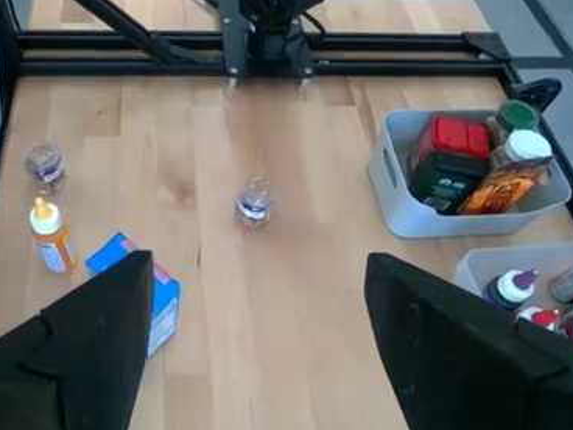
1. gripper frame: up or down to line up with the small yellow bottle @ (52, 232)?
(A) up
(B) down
B
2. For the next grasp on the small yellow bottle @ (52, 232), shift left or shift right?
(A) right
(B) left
B
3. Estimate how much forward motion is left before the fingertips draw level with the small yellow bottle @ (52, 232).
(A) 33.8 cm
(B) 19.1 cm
A
